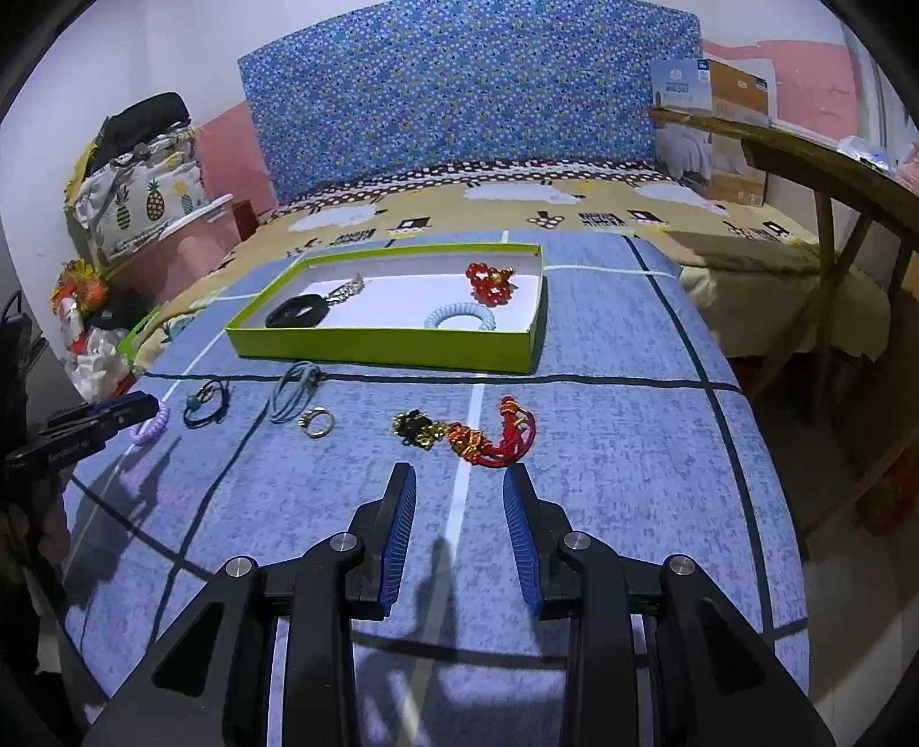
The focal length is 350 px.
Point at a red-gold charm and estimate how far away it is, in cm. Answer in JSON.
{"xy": [483, 445], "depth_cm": 18.7}
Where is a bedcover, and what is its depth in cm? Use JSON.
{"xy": [603, 460], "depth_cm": 17.3}
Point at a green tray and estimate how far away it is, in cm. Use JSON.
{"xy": [379, 349], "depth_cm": 24.5}
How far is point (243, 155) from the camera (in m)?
1.145
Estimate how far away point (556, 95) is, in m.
0.981
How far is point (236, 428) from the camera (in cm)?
22.8
